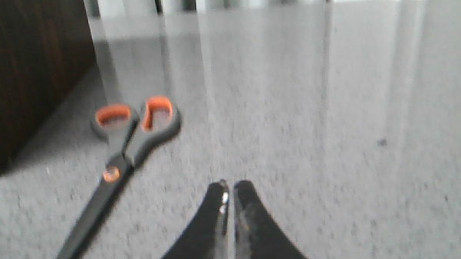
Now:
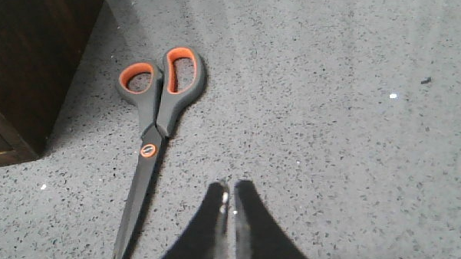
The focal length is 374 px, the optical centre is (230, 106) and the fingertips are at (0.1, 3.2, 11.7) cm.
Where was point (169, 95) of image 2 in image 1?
[141, 132]
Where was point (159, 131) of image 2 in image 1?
[126, 160]
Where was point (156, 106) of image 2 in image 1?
[127, 140]
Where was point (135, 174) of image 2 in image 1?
[93, 195]
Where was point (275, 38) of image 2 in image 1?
[249, 101]
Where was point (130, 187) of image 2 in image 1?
[85, 207]
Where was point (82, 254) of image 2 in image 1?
out of view
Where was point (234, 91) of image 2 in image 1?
[205, 137]
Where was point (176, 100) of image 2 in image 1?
[148, 136]
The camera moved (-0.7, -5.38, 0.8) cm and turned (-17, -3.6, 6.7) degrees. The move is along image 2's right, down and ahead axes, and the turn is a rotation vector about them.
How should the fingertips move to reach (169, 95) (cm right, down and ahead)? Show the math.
Same point in image 1: (141, 132)
Lens distortion: small
Without the rotation = (141, 132) rotated by (17, 3.6, -6.7) degrees = (161, 29)
Shift in y = 29 - 95 = -66 px
Pixels from centre = 29 - 106 = -77 px
Depth = (focal length * move down - pixels from centre * move ahead) / shift = (374 * (-5.38) - (-77) * 0.8) / (-66) = (-2012.12 - (-61.6)) / (-66) = -1950.52 / (-66) = 29.6 cm
Right of the camera = (x - centre x) * depth / focal length = (169 - 230) * 29.6 / 374 = -4.8 cm
Down from the camera = (y - centre y) * depth / focal length = (95 - 106) * 29.6 / 374 = -0.9 cm
Offset = (right, down, depth) - fingertips = (-4.8, -0.9, 29.6) - (0.1, 3.2, 11.7) = (-4.9, -4.1, 17.9) cm
Is that point where the fingertips would close? no
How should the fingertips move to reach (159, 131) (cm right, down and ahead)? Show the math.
Same point in image 1: (126, 160)
Lens distortion: small
Without the rotation = (126, 160) rotated by (17, 3.6, -6.7) degrees = (152, 59)
Shift in y = 59 - 131 = -72 px
Pixels from centre = 59 - 106 = -47 px
Depth = (focal length * move down - pixels from centre * move ahead) / shift = (374 * (-5.38) - (-47) * 0.8) / (-72) = (-2012.12 - (-37.6)) / (-72) = -1974.52 / (-72) = 27.4 cm
Right of the camera = (x - centre x) * depth / focal length = (159 - 230) * 27.4 / 374 = -5.2 cm
Down from the camera = (y - centre y) * depth / focal length = (131 - 106) * 27.4 / 374 = 1.8 cm
Offset = (right, down, depth) - fingertips = (-5.2, 1.8, 27.4) - (0.1, 3.2, 11.7) = (-5.3, -1.4, 15.7) cm
Is that point where the fingertips would close? no
